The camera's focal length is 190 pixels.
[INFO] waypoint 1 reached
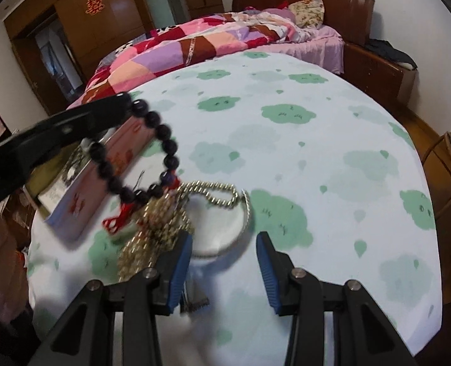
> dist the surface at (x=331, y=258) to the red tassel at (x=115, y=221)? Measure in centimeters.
19.3cm
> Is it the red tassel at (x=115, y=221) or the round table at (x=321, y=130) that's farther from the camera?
the round table
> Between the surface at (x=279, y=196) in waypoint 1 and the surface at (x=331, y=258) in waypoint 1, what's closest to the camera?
the surface at (x=331, y=258) in waypoint 1
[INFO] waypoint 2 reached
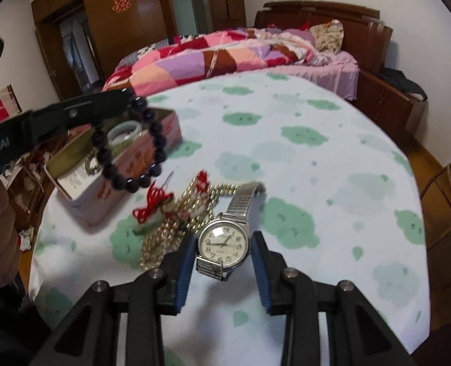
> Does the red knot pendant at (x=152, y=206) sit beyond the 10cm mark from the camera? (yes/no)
yes
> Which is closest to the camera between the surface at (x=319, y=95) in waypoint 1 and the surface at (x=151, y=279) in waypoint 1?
the surface at (x=151, y=279) in waypoint 1
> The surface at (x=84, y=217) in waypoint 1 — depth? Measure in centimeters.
17.5cm
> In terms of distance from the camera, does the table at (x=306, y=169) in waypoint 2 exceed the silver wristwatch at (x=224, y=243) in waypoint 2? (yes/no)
yes
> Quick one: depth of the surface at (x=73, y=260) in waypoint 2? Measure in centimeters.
15.3cm
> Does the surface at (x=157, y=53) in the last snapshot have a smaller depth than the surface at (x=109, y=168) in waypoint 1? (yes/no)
no
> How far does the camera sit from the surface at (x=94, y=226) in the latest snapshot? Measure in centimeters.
18.9cm
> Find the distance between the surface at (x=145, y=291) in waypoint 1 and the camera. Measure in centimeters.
6.3cm
